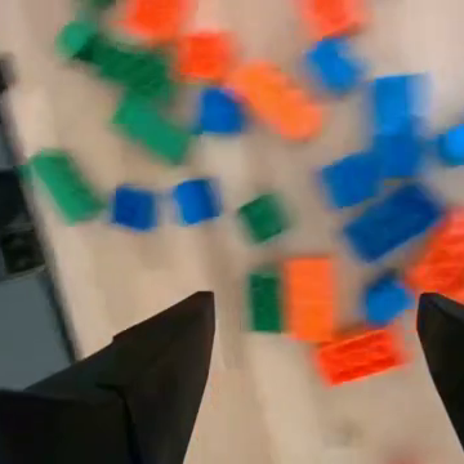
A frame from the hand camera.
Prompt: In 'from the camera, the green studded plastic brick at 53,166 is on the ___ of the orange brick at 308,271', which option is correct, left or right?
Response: Left

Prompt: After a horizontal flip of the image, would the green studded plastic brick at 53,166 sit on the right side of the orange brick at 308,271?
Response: Yes

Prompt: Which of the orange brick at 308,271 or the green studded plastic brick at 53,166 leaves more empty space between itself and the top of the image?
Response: The orange brick

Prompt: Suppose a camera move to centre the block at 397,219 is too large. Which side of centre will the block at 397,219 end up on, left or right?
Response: Left

